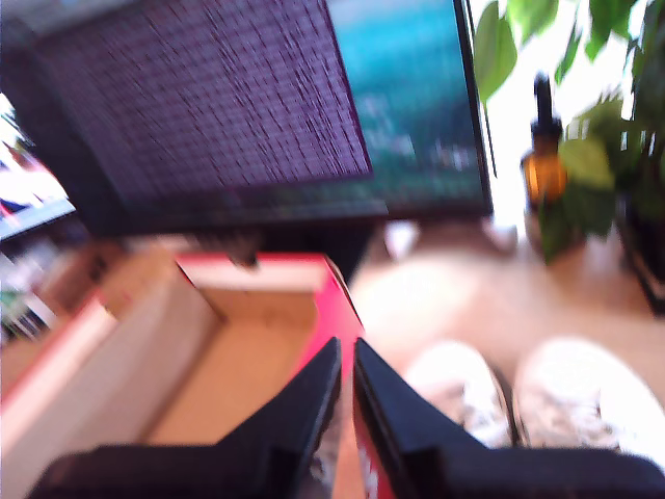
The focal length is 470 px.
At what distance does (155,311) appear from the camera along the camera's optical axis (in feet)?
1.71

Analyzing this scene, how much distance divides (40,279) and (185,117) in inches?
18.14

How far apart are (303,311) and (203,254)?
0.14m

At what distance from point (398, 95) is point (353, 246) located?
299mm

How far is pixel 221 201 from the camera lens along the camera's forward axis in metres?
0.55

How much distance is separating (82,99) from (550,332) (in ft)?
1.80

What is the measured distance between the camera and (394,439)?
0.263ft

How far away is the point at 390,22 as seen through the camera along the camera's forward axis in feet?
1.16

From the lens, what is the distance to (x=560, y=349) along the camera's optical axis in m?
0.40

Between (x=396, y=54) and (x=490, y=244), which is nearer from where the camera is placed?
(x=396, y=54)

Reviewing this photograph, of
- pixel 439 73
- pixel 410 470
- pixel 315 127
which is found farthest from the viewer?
pixel 315 127

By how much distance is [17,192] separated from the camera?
73.6cm

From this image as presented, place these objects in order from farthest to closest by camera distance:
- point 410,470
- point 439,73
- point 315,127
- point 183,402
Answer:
point 183,402
point 315,127
point 439,73
point 410,470

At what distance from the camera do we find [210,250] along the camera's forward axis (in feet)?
1.78

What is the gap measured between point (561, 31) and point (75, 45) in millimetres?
478

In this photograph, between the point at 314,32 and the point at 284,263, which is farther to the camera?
the point at 284,263

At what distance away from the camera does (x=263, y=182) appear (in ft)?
1.66

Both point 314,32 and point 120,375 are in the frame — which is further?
point 120,375

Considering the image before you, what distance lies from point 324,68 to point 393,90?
0.06 m

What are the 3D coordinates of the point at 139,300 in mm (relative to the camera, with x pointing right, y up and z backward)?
(-216, -56, -515)

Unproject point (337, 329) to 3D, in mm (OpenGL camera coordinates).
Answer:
(-1, -75, -444)

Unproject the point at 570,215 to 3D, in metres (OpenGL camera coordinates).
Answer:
(0.199, 0.029, -0.407)

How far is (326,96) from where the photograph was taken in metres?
0.41
